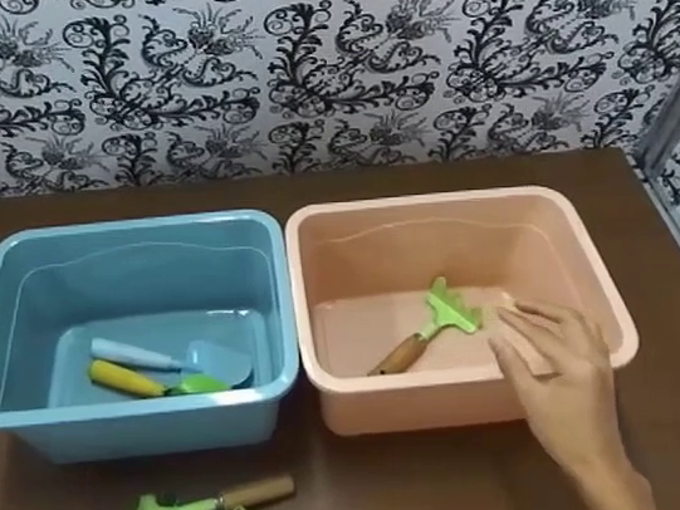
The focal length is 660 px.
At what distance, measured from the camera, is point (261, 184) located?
3.276 ft

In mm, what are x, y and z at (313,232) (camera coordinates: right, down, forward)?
(-32, -27, 783)

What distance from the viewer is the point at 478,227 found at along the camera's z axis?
2.683ft

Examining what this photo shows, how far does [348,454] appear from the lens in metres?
0.757

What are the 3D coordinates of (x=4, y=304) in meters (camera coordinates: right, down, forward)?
(-0.362, 0.054, 0.679)

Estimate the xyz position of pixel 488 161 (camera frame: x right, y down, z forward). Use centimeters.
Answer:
(23.0, -14.7, 105.4)

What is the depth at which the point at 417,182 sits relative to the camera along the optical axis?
40.41 inches

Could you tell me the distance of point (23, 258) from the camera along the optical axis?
696 mm

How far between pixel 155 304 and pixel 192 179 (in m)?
0.247

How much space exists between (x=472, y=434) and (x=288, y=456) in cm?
20.8

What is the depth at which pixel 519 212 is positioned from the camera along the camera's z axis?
802 mm

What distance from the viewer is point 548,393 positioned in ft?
1.757

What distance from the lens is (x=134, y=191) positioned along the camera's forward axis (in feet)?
3.199

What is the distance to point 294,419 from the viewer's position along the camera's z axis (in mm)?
770
